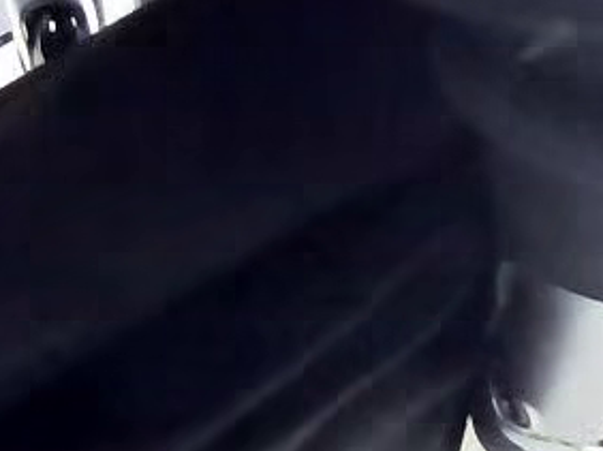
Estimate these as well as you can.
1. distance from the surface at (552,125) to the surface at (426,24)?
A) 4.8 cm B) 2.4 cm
B)
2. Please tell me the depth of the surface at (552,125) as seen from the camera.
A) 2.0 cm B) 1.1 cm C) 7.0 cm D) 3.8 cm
C)
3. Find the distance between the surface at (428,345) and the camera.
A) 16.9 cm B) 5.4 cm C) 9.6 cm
C)
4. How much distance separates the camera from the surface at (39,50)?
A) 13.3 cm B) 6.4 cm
A)
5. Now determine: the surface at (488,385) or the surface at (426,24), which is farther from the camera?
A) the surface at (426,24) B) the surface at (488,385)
B)
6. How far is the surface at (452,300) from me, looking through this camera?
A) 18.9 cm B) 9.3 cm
B)
